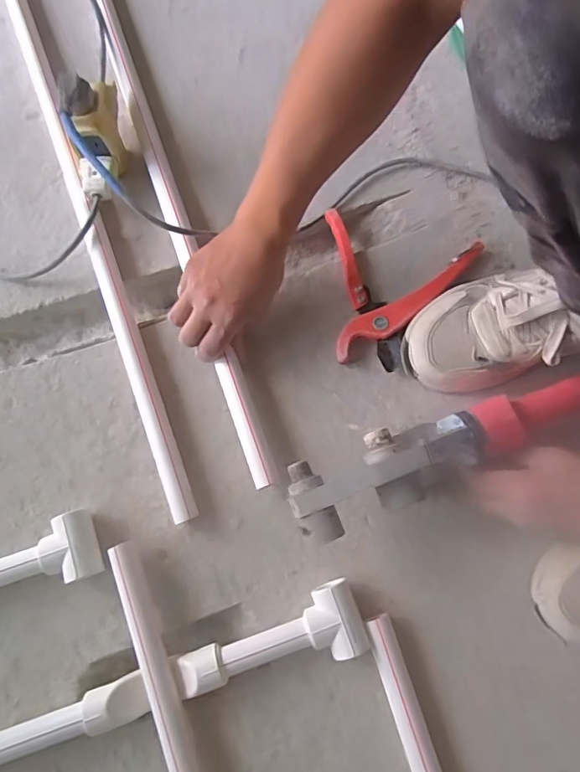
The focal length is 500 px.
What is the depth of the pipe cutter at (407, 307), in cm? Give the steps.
Edge pixels: (338, 213), (339, 363)
Physical size across the line of sight ≈ 17.0 cm
Size in the image = √((339 - 338)² + (363 - 213)²) = 150 px
Depth = focal length · physical size / size in the image = 500 · 17.0 / 150 = 56.7 cm
